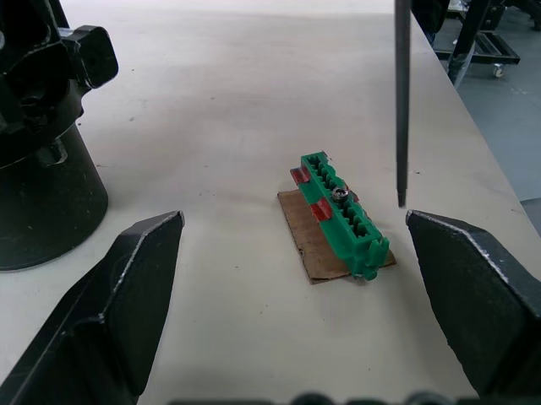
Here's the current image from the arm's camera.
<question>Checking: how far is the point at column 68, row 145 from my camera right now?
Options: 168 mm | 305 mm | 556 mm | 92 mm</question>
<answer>92 mm</answer>
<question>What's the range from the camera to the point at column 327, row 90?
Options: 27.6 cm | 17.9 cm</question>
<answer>17.9 cm</answer>
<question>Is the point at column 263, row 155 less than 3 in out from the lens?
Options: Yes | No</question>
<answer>No</answer>
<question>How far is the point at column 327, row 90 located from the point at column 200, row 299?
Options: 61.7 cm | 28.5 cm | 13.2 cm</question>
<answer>13.2 cm</answer>
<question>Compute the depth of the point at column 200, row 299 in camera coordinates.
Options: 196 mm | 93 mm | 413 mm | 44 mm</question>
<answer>93 mm</answer>
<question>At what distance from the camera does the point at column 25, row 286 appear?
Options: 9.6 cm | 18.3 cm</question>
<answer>9.6 cm</answer>
